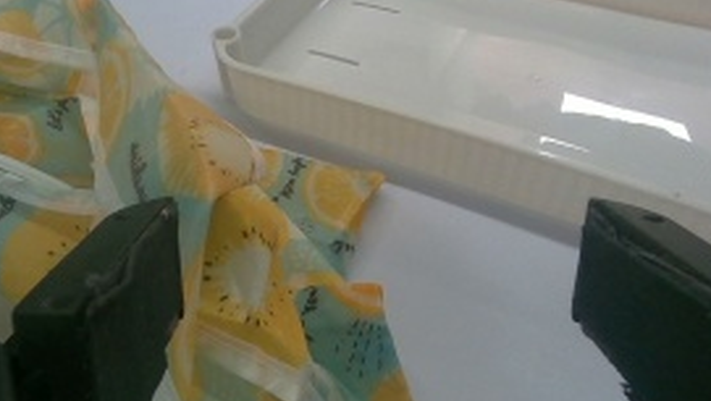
### Could you check if the spot at (x=688, y=116) is closer to the camera than 250mm?
no

### Identify whichever of the spot at (x=352, y=43) and the spot at (x=531, y=381) lies farther from the camera.
the spot at (x=352, y=43)

### Looking at this photo, what's the depth of the spot at (x=686, y=103)?
327mm

### depth of the spot at (x=609, y=98)
329mm

